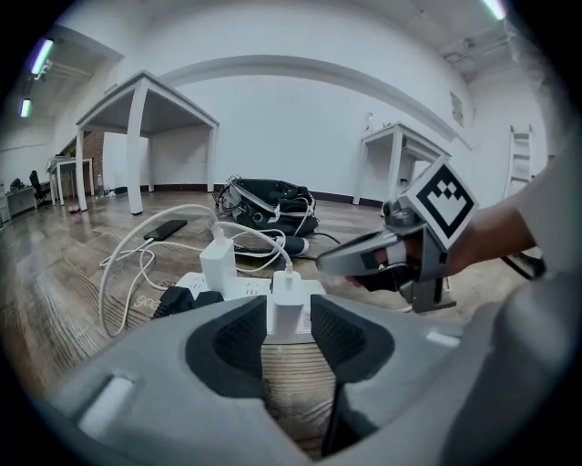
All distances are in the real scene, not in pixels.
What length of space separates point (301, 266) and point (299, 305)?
7.51 inches

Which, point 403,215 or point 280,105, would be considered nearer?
point 403,215

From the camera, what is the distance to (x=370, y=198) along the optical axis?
4.925 feet

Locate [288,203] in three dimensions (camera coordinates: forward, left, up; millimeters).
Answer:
(426, 9, 92)

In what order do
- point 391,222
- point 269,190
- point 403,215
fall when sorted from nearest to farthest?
point 403,215 → point 391,222 → point 269,190

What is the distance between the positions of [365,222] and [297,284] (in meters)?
0.759

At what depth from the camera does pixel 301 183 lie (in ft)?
4.667

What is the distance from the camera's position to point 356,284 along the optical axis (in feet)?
0.601

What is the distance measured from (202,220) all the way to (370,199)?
1688 millimetres

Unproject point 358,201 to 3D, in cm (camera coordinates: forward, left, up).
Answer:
(147.4, -77.9, 36.8)

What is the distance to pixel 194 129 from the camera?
3.619ft

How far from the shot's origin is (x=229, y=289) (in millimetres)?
168

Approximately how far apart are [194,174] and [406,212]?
182.2cm

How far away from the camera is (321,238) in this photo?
0.468m

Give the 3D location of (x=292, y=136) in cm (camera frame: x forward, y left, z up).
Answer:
(123.3, -1.8, 98.8)

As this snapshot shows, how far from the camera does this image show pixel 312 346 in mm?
139

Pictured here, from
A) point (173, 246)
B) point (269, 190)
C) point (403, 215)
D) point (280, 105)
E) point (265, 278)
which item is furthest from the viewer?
point (280, 105)

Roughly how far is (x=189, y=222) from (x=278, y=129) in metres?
1.267

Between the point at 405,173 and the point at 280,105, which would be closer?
the point at 280,105

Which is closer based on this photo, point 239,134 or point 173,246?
point 173,246

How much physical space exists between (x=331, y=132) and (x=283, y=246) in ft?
4.972

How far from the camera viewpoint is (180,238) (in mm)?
359

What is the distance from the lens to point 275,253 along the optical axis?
0.870 feet
